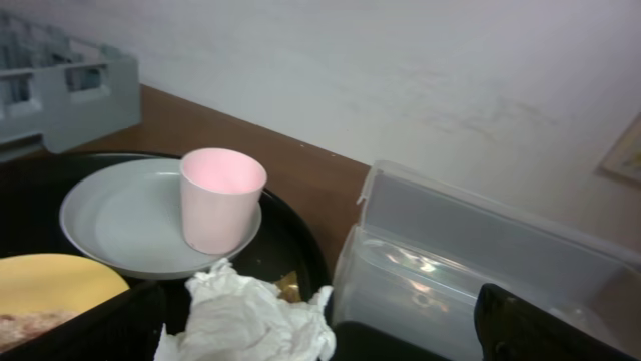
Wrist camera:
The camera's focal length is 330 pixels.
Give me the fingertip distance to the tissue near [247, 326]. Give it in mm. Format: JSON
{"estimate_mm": 153}
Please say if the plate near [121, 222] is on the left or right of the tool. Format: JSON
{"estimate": "left"}
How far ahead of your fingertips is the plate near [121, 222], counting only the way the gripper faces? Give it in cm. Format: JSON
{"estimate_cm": 20.7}
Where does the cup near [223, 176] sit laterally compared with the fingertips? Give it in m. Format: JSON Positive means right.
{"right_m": -0.095}
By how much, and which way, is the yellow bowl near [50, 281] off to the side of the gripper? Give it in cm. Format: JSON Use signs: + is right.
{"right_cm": -18.3}
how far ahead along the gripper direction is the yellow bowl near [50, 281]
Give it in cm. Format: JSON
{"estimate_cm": 9.8}
